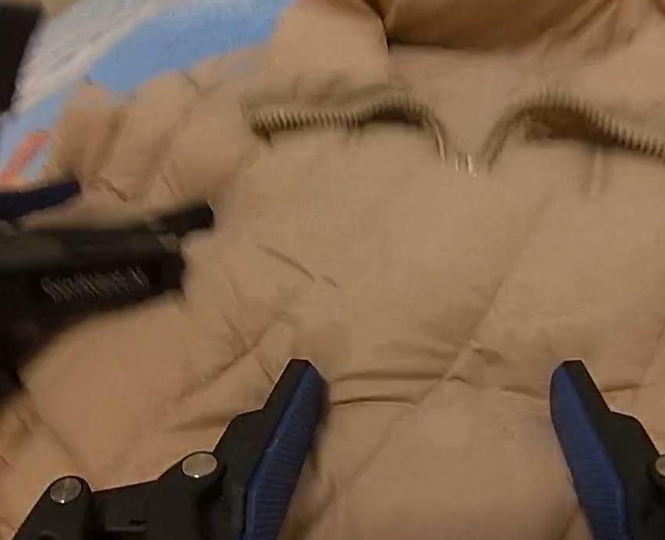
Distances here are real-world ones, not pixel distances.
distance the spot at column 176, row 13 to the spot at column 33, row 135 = 24.1 cm.
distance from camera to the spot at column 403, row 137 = 20.8 cm.
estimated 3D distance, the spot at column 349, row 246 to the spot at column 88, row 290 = 9.7 cm.
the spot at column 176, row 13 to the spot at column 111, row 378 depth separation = 37.0 cm.
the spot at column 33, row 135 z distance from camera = 38.9 cm.
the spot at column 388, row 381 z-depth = 12.2 cm.
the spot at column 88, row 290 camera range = 16.0 cm.
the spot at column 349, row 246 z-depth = 16.4 cm.
